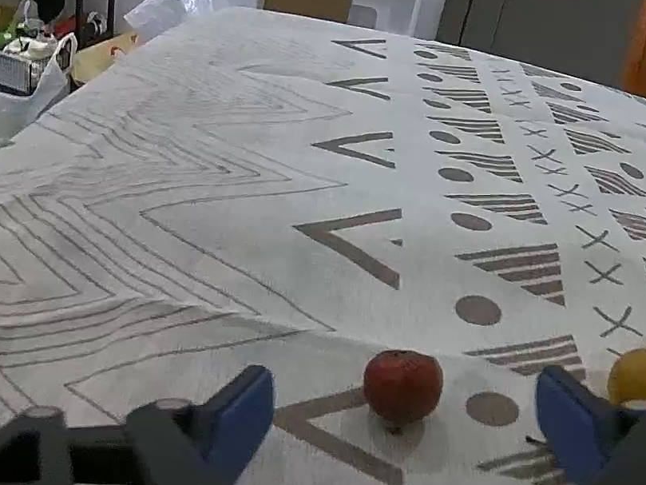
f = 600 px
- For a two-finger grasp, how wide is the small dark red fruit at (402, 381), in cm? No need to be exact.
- 2 cm
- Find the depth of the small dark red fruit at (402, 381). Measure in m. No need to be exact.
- 0.17 m
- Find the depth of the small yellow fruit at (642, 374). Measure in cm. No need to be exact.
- 19 cm
